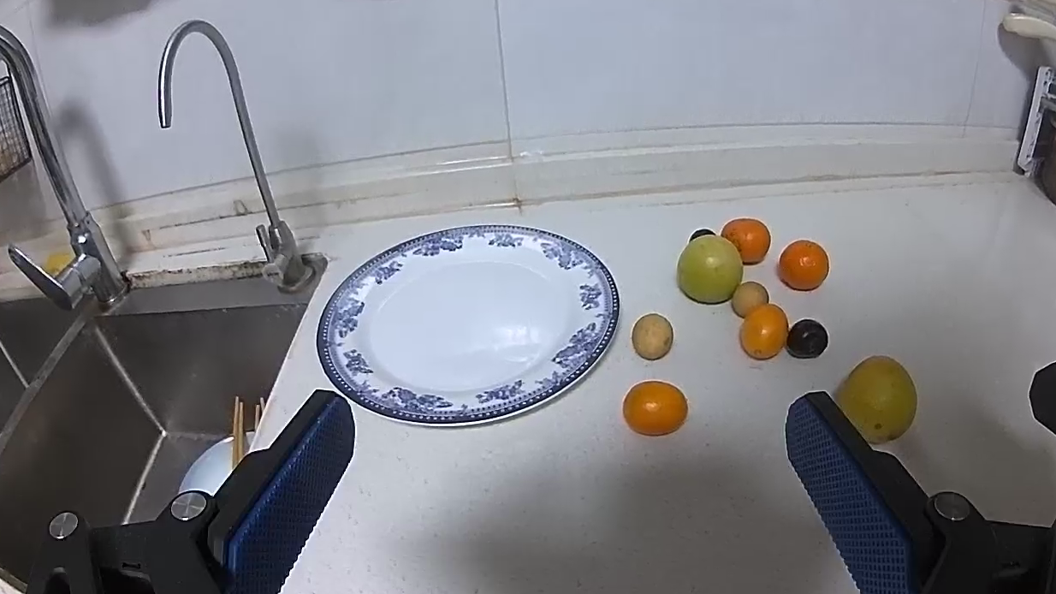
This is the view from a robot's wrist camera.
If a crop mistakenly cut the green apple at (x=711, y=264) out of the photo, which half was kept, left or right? left
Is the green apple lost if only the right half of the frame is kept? no
